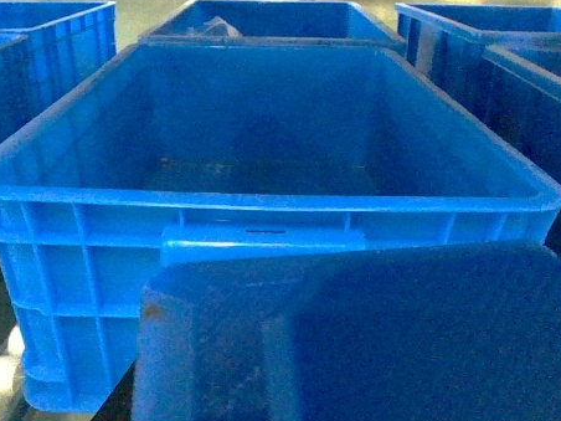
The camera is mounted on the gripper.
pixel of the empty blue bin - 267,205
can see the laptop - No
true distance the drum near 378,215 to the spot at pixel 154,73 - Drum not visible
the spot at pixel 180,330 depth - 7 centimetres
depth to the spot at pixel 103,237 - 26 centimetres
